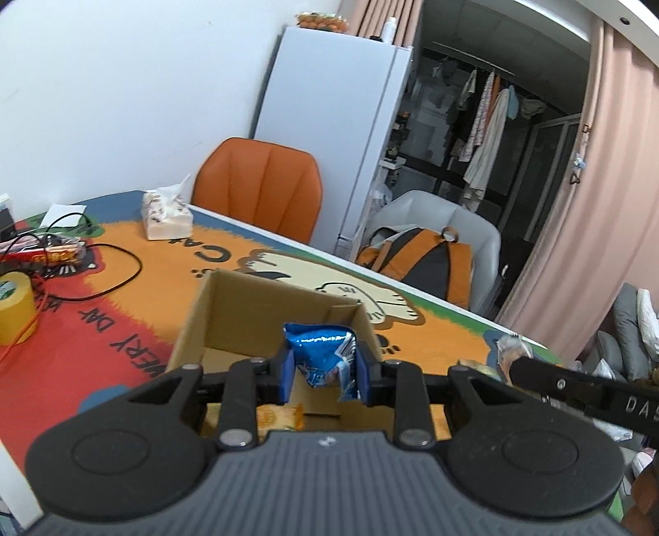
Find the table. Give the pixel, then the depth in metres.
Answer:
(165, 264), 0.443 metres

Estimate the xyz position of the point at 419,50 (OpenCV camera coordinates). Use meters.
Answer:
(0.867, -2.094, 2.208)

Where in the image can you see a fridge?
(325, 124)

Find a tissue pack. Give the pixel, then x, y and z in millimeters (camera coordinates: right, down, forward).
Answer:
(165, 214), at (-288, -109, 489)

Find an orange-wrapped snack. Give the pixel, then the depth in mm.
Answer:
(278, 418), 238 mm

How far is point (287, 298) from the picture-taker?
0.296 m

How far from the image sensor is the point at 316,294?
30.0 cm

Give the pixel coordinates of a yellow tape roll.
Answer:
[15,306]

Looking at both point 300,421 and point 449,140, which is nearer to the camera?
point 300,421

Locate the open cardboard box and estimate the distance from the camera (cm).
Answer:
[230, 305], 28.8 cm

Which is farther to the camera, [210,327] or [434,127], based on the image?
[434,127]

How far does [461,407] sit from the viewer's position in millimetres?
75

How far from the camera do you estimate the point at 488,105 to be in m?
1.979

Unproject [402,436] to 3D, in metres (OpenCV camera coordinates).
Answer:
(0.017, 0.036, 0.061)

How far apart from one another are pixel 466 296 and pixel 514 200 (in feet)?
8.651

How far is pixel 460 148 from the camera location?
91.59 inches

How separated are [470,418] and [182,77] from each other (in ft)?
3.311

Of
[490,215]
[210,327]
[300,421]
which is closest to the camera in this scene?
[300,421]

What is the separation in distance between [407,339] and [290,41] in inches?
47.65

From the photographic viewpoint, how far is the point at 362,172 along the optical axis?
1151 millimetres

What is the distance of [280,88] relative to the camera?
1079 mm

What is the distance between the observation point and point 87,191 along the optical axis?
579 millimetres

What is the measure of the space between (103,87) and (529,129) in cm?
359.9
